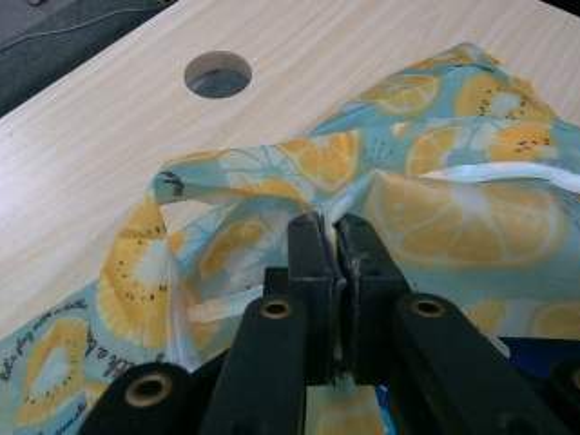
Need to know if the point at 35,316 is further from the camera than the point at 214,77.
No.
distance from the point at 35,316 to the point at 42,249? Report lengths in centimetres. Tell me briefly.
The distance of the point at 35,316 from the point at 42,249 is about 3.9 centimeters.
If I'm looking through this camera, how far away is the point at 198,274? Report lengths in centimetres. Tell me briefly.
Measured from the camera, the point at 198,274 is 17.6 centimeters away.
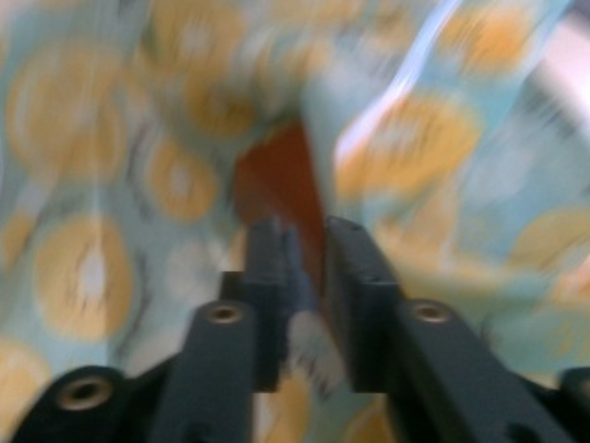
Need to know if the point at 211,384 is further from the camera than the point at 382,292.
No.
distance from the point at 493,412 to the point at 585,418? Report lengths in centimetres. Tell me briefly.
The distance of the point at 493,412 from the point at 585,418 is about 1.5 centimeters.
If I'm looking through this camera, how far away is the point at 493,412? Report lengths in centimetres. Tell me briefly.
Measured from the camera, the point at 493,412 is 4.7 centimeters away.
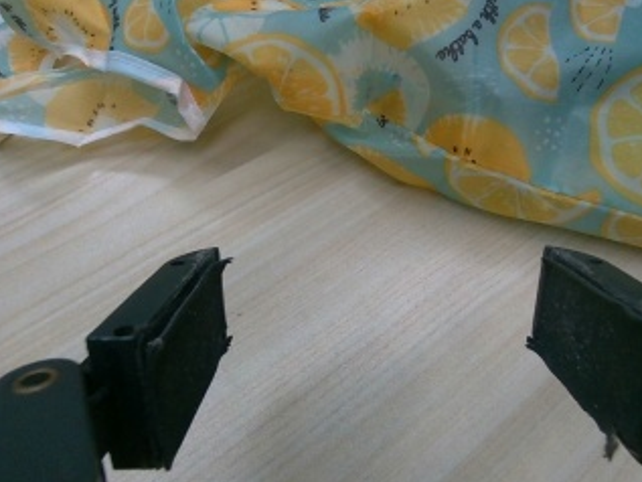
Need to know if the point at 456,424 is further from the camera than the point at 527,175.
No.
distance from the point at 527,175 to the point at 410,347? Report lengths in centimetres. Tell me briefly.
The distance of the point at 527,175 from the point at 410,347 is about 8.4 centimeters.
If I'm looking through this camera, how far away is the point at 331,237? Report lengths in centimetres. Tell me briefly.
Measured from the camera, the point at 331,237 is 16.2 centimeters away.
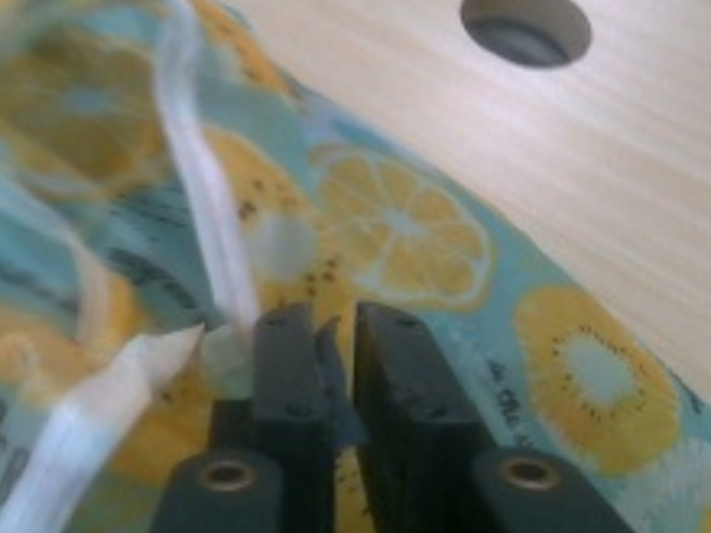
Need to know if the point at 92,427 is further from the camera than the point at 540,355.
No.
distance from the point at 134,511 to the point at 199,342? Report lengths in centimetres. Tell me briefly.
The distance of the point at 134,511 from the point at 199,342 is about 3.0 centimeters.
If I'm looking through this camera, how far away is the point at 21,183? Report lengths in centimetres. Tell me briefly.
Measured from the camera, the point at 21,183 is 15.8 centimeters away.
